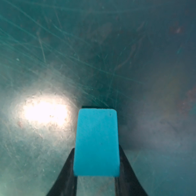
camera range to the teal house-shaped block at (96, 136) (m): 0.075
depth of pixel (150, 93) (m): 0.085
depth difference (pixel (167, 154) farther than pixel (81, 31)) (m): 0.037
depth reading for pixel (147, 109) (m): 0.090
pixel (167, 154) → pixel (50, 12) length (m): 0.141
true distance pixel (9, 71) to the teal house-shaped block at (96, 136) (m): 0.078
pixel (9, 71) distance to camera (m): 0.078
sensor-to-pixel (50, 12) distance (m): 0.065
